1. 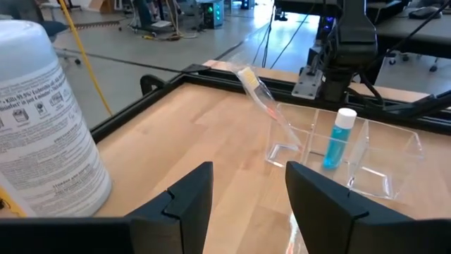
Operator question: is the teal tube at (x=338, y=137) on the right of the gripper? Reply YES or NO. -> YES.
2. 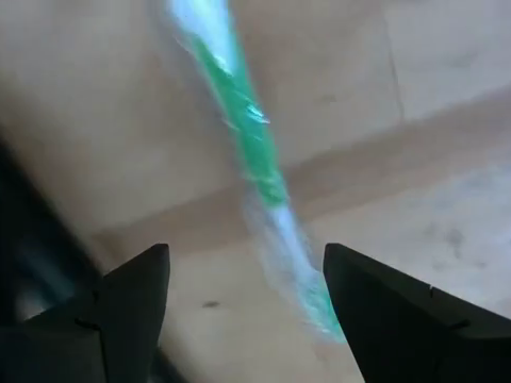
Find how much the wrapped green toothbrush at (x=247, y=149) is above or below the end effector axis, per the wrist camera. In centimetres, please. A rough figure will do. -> 3 cm up.
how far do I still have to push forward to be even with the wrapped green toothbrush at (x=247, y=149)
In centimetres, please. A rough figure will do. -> 2 cm.
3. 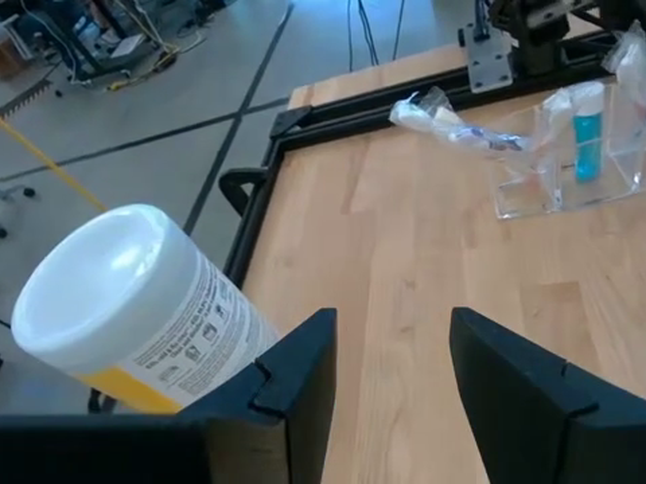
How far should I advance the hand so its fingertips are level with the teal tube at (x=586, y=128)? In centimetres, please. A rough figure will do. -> 29 cm.
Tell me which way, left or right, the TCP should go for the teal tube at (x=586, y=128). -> Right.
